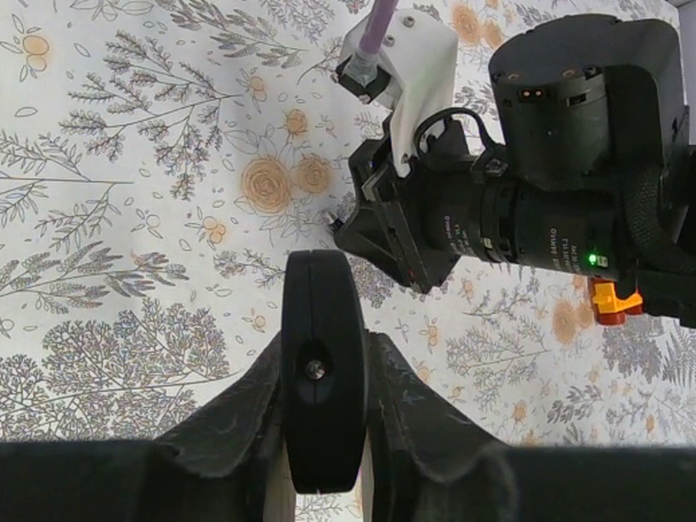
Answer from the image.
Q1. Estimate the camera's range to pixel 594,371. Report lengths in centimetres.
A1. 62.9 cm.

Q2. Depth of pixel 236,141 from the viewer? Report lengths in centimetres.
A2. 38.7 cm.

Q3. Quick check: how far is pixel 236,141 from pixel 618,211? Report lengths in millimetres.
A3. 243 mm.

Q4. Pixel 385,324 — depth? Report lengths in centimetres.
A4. 45.1 cm.

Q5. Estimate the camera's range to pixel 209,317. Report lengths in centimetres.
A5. 36.1 cm.

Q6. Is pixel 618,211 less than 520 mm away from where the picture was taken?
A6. Yes.

